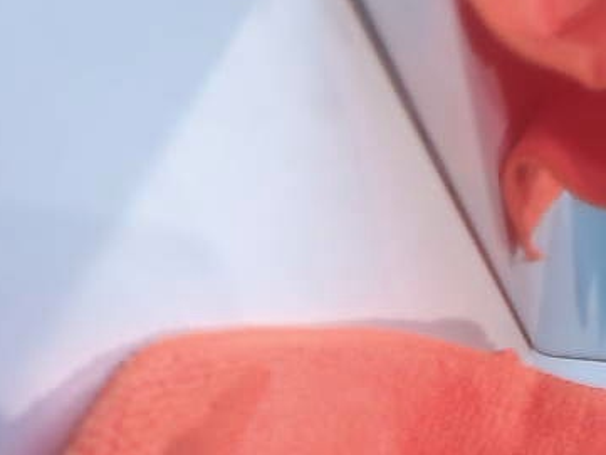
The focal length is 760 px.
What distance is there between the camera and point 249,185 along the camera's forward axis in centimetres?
13.7

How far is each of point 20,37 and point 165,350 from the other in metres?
0.05

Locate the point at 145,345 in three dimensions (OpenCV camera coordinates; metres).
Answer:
(-0.024, 0.018, 0.120)

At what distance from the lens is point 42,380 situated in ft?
0.35

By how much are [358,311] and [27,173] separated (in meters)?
0.09

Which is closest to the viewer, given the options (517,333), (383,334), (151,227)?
(151,227)

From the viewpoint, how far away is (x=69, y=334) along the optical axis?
109 mm

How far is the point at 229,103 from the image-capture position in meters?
0.13

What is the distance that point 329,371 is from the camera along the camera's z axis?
0.506 ft

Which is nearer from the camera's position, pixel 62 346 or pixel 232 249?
pixel 62 346

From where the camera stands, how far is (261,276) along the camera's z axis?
14.2 centimetres

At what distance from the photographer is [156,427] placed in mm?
114

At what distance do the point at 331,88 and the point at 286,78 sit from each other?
1.5 cm

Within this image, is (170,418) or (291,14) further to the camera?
(291,14)

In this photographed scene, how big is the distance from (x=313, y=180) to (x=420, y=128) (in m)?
0.05

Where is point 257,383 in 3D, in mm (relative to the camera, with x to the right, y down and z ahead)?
(-8, 28, 136)

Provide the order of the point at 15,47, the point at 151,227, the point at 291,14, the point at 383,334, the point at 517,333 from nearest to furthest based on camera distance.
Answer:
1. the point at 15,47
2. the point at 151,227
3. the point at 291,14
4. the point at 383,334
5. the point at 517,333

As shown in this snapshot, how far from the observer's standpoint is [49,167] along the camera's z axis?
0.341 ft

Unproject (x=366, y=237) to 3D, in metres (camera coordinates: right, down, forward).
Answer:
(0.014, 0.002, 0.173)

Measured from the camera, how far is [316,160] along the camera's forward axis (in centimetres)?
15.3

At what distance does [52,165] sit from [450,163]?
0.400 feet

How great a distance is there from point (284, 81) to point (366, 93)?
2.9cm

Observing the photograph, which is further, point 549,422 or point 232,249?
point 549,422
